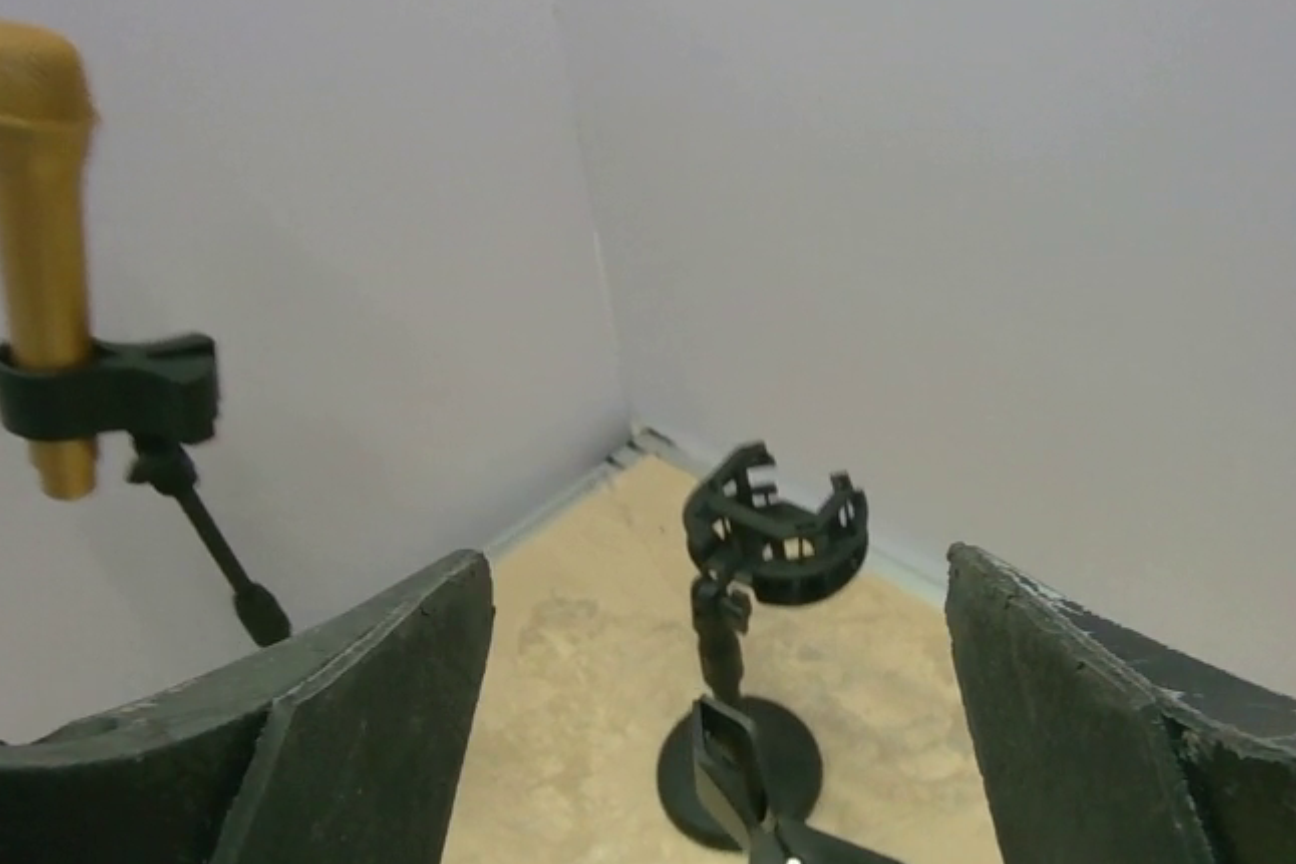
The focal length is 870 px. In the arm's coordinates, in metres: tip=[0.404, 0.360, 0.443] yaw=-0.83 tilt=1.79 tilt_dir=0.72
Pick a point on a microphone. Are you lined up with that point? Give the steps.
Microphone: at (17, 79)
Where the gripper would land if lowered straight down: below the image
Offset right in the image ≈ -0.276 m
Offset up in the image ≈ 0.266 m
Image right, in the arm's axes = (cos(yaw), sin(yaw)) = (cos(-0.83), sin(-0.83)) = (0.675, -0.738)
Image up, in the arm's axes = (-sin(yaw), cos(yaw)) = (0.738, 0.675)
Move = offset right × image right + offset up × image up = -0.276 × (0.675, -0.738) + 0.266 × (0.738, 0.675) = (0.010, 0.383) m
New position = tip + move = (0.404, 0.360) + (0.010, 0.383) = (0.414, 0.743) m
Length of the move = √(0.010² + 0.383²) = 0.383 m
Lined up (within 0.02 m)? 0.383 ≥ 0.02, so no
